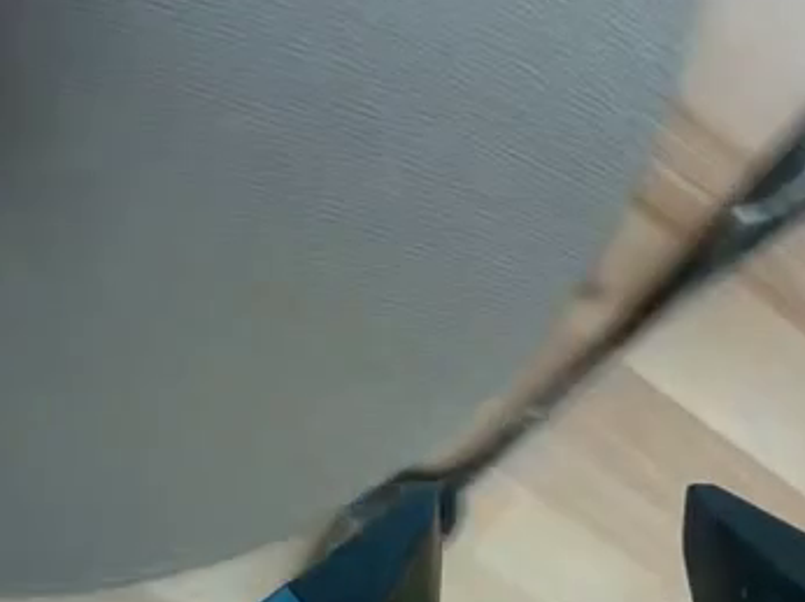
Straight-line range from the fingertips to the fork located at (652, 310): 0.09 metres.
